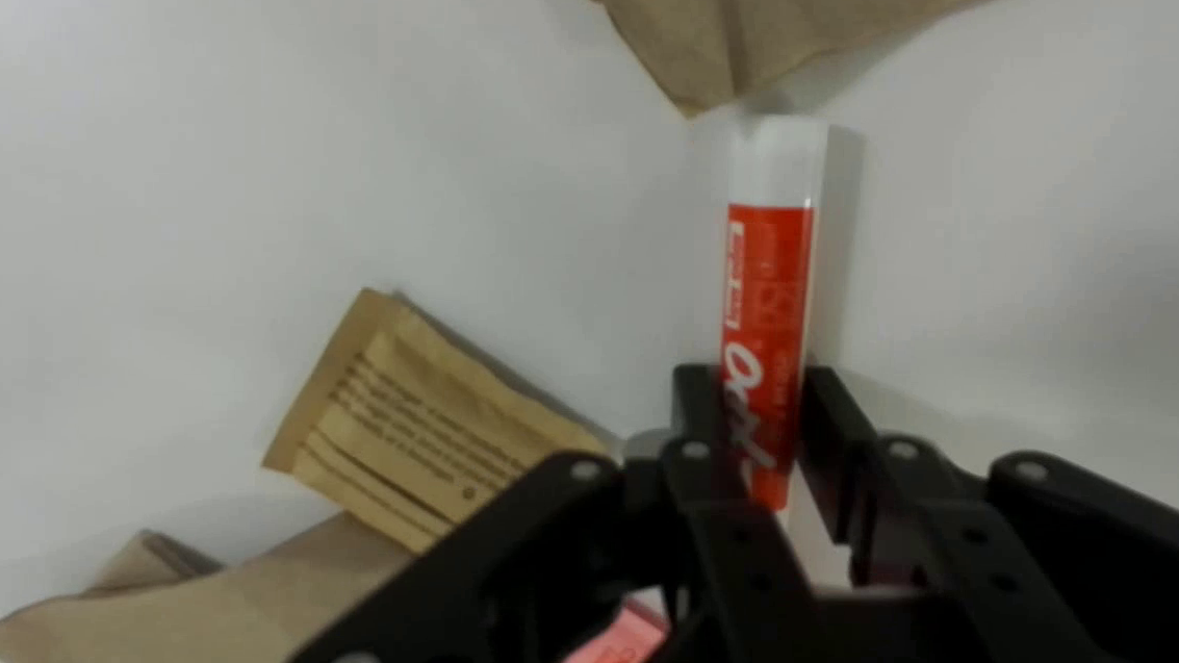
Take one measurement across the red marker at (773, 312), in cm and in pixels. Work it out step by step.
Actual span: about 1.7 cm
Edge pixels: (723, 307), (807, 316)
Span in pixels = sqrt((807 - 723)^2 + (316 - 307)^2) = 84 px
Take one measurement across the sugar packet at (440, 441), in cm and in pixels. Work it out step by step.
Actual span: about 4.7 cm
Edge pixels: (385, 535), (489, 361)
Span in pixels = sqrt((489 - 385)^2 + (535 - 361)^2) = 203 px
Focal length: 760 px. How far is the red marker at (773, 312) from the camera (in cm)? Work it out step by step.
Depth = focal length * actual span / span in pixels = 760 * 1.7 / 84 = 15.4 cm
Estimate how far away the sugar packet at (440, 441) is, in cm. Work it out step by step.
Depth = focal length * actual span / span in pixels = 760 * 4.7 / 203 = 17.6 cm
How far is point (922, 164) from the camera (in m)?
0.161
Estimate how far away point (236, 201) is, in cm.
15.6
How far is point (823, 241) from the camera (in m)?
0.165
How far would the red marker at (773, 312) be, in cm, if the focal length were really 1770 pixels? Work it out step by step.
Depth = focal length * actual span / span in pixels = 1770 * 1.7 / 84 = 35.8 cm
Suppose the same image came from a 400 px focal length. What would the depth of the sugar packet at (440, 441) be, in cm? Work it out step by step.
Depth = focal length * actual span / span in pixels = 400 * 4.7 / 203 = 9.3 cm
